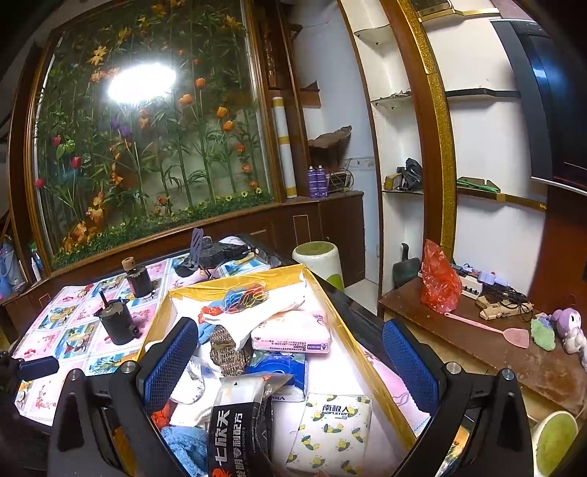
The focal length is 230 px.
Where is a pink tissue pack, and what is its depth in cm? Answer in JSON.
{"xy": [291, 332], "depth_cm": 21.1}
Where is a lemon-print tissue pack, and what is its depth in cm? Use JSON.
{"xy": [330, 429], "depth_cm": 12.8}
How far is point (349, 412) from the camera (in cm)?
14.0
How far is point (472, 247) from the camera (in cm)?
87.5
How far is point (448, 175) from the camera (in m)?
0.85
